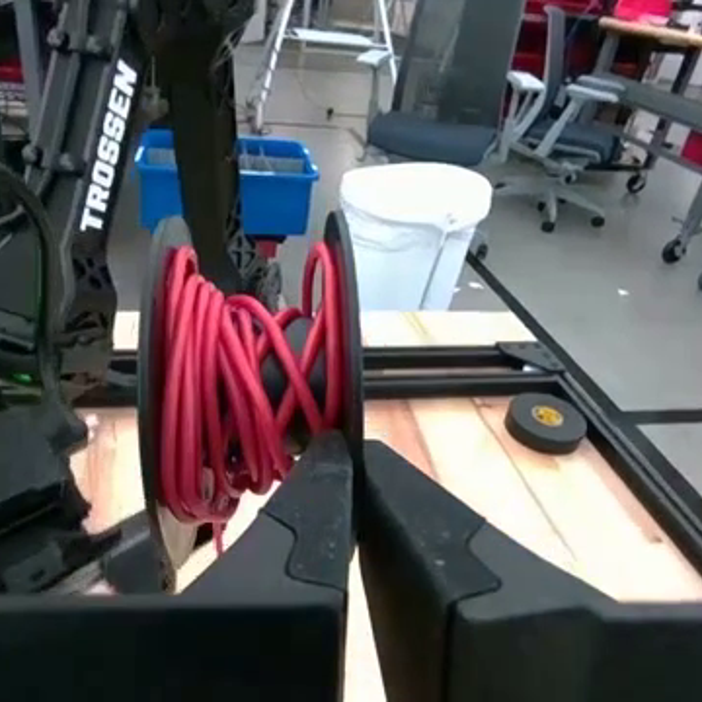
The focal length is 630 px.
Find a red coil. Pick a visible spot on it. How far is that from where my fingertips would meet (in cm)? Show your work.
Where the fingertips would meet: pixel (355, 461), depth ≈ 10.9 cm
Red coil: pixel (219, 330), depth ≈ 12.1 cm
Forward = object depth - fingertip depth = 12.1 - 10.9 = 1.2 cm
Right of the fingertips ≈ -2.5 cm
Down from the fingertips ≈ -2.3 cm
Distance = √(forward² + right² + down²) = √(1.2² + (-2.5)² + (-2.3)²) = 3.6 cm
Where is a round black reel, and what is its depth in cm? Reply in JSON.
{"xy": [180, 537], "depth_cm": 12.5}
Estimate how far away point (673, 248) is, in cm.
314.0
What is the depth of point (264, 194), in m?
1.911
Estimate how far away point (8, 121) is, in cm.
257.7
